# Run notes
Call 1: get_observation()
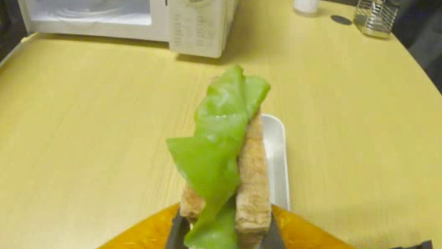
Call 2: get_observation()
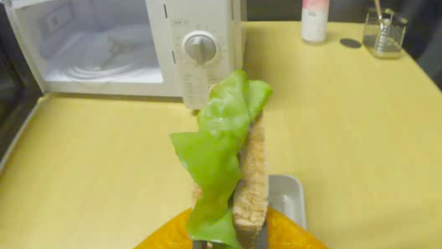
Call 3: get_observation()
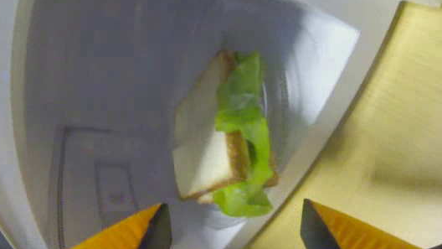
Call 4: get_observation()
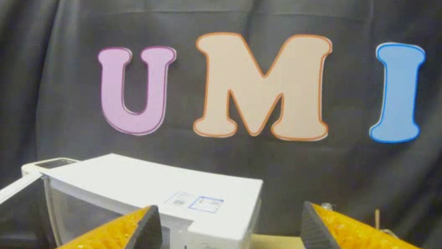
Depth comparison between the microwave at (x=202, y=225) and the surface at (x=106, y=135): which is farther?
surface at (x=106, y=135)

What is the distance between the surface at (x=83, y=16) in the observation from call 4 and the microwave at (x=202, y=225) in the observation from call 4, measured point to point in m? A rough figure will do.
0.89

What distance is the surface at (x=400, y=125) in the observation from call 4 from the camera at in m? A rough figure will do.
0.61

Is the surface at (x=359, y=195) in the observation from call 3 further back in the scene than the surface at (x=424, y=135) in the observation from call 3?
yep

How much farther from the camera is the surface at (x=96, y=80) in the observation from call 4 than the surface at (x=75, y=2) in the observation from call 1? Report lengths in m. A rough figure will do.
0.37

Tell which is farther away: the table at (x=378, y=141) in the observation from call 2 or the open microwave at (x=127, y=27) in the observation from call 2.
open microwave

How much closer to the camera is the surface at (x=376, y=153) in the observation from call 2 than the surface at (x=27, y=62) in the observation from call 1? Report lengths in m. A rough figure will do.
0.06

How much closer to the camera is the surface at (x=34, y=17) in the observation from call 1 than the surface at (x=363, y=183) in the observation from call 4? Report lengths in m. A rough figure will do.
0.26

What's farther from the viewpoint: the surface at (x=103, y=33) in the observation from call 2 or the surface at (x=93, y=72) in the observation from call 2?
surface at (x=103, y=33) in the observation from call 2

